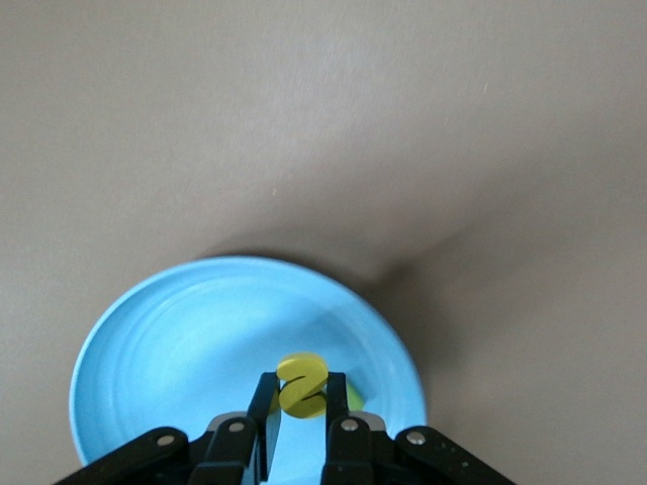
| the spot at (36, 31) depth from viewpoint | 0.197 m |
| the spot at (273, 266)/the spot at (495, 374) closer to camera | The spot at (273, 266) |
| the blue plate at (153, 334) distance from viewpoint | 0.227 m |
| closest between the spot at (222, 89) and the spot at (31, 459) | The spot at (222, 89) |
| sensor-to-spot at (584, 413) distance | 0.233 m |
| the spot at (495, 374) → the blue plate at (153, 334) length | 0.202 m |
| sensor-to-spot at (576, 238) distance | 0.211 m |
